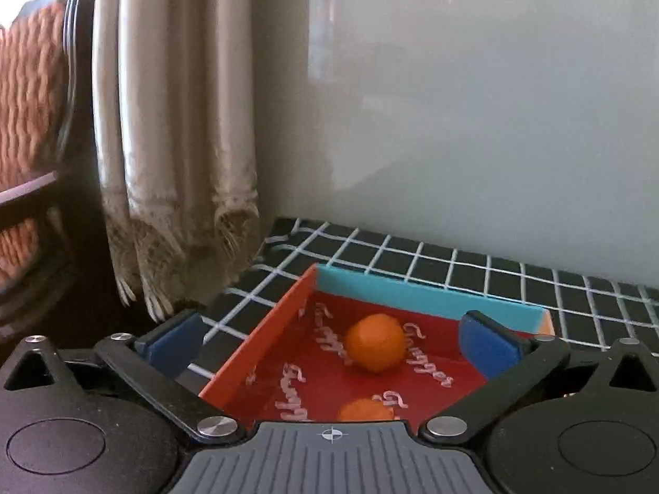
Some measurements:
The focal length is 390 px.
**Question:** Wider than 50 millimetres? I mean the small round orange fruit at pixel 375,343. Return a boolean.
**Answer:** false

